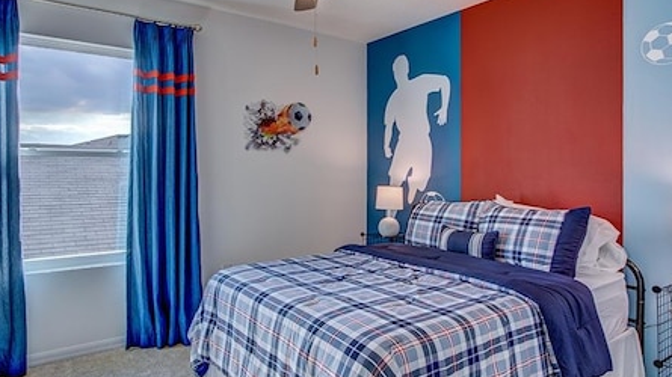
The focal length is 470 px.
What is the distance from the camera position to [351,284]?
2.46 metres

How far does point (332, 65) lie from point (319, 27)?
15.6 inches

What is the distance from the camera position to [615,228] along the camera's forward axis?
9.93 feet

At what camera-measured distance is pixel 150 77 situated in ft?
11.4

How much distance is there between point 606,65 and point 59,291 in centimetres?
403

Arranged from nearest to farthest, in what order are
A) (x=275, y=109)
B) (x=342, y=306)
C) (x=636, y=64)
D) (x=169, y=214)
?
(x=342, y=306) → (x=636, y=64) → (x=169, y=214) → (x=275, y=109)

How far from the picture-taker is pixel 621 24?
9.97 feet

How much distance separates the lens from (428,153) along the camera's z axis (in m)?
4.33

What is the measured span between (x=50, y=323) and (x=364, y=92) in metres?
3.51

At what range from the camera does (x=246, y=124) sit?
161 inches

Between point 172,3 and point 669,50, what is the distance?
3424 millimetres

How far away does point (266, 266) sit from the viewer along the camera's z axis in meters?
2.83

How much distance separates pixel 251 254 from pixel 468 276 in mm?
2197

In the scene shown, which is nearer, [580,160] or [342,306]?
[342,306]

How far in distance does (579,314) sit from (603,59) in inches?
68.7

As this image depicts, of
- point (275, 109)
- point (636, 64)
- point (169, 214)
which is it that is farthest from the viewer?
point (275, 109)

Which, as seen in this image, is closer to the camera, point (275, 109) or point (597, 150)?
point (597, 150)

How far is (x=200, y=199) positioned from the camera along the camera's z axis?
3834mm

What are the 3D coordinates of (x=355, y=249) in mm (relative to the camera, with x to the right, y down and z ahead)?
(137, 448, 3389)

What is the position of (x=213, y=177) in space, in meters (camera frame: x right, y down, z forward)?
(-1.04, -0.09, 3.91)

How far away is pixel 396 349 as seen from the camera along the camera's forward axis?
1.68 meters

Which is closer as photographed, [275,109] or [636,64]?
[636,64]

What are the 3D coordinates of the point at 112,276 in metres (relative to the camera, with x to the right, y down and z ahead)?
(-1.70, 0.67, 3.44)
